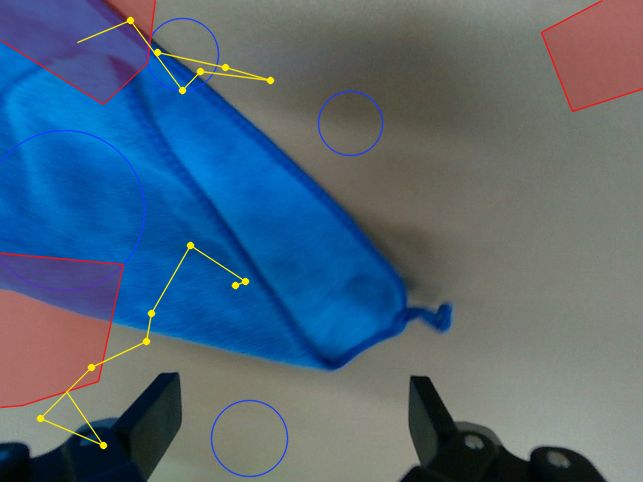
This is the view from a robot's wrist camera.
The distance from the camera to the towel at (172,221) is 8 inches.
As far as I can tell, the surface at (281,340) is 9 inches from the camera.
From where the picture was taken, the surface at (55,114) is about 7 inches away.
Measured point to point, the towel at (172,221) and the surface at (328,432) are 8 inches apart.
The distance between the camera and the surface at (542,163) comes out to 7 inches.
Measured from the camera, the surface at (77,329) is 10 inches away.
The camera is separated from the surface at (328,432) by 11 inches.
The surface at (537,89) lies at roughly 6 inches from the camera.
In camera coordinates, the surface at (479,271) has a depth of 8 inches.
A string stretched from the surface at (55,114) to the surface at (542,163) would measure 9 inches.
